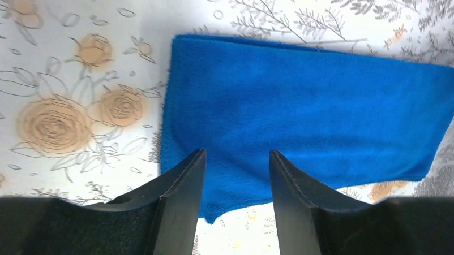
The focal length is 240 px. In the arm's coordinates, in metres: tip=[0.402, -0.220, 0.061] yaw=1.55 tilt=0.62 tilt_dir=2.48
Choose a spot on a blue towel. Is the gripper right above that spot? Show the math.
Blue towel: pixel (352, 112)
Where the gripper would land: (212, 124)
Gap right in the image ≈ 0.143 m
Gap up in the image ≈ -0.007 m (measured parallel to the ground, though from here the point appears above the landing spot)
Image right, in the arm's axes = (cos(yaw), sin(yaw)) = (cos(1.55), sin(1.55)) = (0.021, 1.000)
Image up, in the arm's axes = (-sin(yaw), cos(yaw)) = (-1.000, 0.021)
Move = gap right * image right + gap up * image up = 0.143 * (0.021, 1.000) + (-0.007) * (-1.000, 0.021) = (0.010, 0.143) m
New position = tip + move = (0.402, -0.220) + (0.010, 0.143) = (0.412, -0.077) m
Length of the move = sqrt(0.010^2 + 0.143^2) = 0.143 m
Lined up (within 0.02 m)? 0.143 >= 0.02, so no
